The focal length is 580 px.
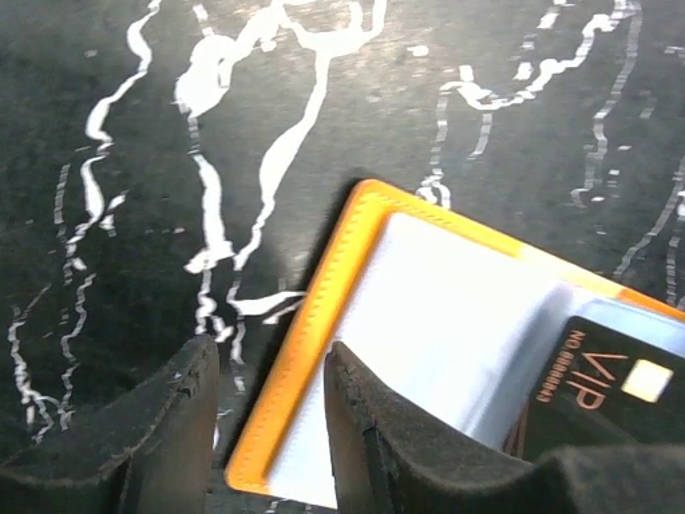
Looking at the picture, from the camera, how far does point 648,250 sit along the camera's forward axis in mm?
202

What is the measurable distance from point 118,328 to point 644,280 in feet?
0.562

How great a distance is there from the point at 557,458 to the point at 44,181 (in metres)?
0.142

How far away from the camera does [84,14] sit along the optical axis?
134 millimetres

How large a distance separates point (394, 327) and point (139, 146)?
0.296 feet

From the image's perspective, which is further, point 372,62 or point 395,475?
point 372,62

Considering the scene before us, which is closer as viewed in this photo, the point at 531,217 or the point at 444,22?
the point at 444,22

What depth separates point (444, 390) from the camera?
0.189m

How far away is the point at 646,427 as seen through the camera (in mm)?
174

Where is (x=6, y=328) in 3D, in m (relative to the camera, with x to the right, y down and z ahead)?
(-0.092, 0.020, 0.148)

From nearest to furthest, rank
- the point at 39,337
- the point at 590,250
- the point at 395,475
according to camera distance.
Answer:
the point at 395,475
the point at 39,337
the point at 590,250

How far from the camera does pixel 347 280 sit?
171 mm

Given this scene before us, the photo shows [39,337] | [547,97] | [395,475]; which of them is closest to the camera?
[395,475]

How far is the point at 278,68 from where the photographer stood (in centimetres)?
15.1

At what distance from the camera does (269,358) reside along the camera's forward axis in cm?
17.3

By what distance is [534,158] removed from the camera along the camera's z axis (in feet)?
0.591

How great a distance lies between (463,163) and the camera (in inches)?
6.85

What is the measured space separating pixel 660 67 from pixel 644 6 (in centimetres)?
1.9

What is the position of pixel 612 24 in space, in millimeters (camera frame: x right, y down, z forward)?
(76, -65, 175)

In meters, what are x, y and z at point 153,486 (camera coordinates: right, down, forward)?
(-0.024, 0.029, 0.070)

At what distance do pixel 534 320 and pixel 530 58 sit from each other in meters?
0.079

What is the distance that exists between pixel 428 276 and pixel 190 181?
0.075m

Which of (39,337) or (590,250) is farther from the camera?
(590,250)
